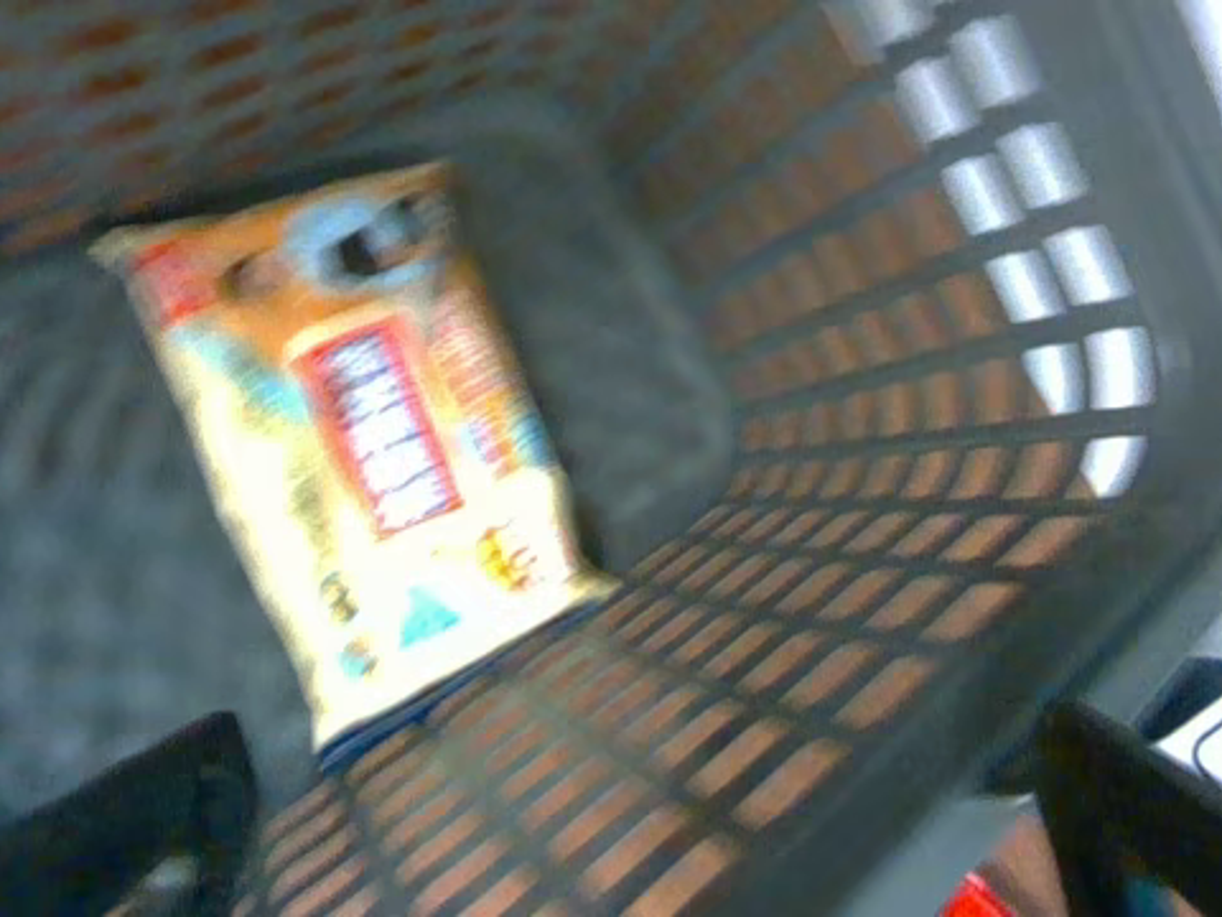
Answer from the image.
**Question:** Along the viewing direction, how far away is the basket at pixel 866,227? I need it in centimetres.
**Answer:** Approximately 32.3 cm

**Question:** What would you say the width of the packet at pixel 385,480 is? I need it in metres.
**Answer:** Approximately 0.138 m

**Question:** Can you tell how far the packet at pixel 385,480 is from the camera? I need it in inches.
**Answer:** Approximately 13.6 in

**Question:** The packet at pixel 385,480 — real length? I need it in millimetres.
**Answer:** Approximately 211 mm

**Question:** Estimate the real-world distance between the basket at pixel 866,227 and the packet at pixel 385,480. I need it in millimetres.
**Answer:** Approximately 220 mm

